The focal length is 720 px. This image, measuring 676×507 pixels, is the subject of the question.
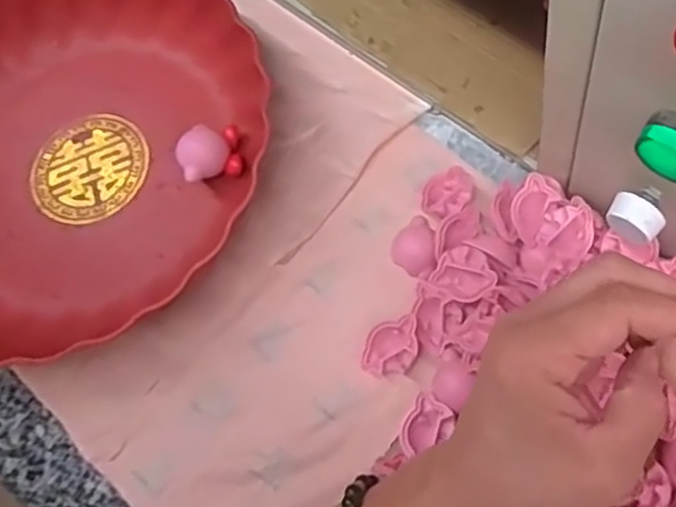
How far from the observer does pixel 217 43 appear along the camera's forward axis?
462 mm

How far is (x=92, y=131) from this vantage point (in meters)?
0.488

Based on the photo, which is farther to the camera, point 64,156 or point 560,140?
point 64,156

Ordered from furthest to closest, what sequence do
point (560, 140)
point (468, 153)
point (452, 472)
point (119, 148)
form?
point (119, 148), point (468, 153), point (560, 140), point (452, 472)

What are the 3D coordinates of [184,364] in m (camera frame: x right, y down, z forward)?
(-0.080, 0.059, 0.433)

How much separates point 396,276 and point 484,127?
0.101 meters

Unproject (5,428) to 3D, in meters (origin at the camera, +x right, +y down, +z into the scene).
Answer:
(-0.172, 0.091, 0.446)

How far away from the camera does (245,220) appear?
1.471ft

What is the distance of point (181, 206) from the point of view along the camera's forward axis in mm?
462

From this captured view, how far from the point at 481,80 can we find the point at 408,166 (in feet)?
0.225

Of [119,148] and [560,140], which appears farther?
[119,148]

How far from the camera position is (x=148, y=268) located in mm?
454

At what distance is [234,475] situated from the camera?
0.405 meters

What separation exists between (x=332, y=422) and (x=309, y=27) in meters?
0.252

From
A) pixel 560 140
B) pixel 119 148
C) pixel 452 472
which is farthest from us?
pixel 119 148

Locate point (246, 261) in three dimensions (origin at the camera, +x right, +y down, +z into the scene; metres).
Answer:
(-0.049, 0.003, 0.440)

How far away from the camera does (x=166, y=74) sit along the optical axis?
1.643 feet

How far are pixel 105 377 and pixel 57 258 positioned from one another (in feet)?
0.261

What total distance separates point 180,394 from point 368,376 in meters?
0.104

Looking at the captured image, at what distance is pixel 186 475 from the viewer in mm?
411

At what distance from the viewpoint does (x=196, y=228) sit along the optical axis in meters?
0.455

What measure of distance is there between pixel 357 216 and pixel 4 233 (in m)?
0.213

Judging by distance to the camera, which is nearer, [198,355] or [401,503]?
[401,503]
